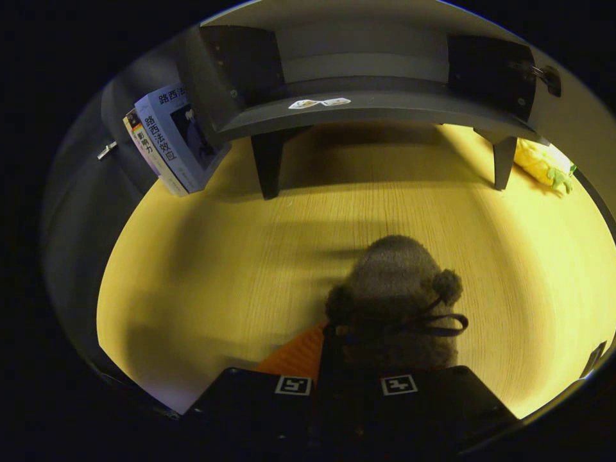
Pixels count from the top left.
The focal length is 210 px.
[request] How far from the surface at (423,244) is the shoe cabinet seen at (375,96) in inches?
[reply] 7.1 in
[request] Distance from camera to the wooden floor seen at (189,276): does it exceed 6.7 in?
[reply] Yes
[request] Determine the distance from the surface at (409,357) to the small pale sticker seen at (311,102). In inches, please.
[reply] 9.4 in
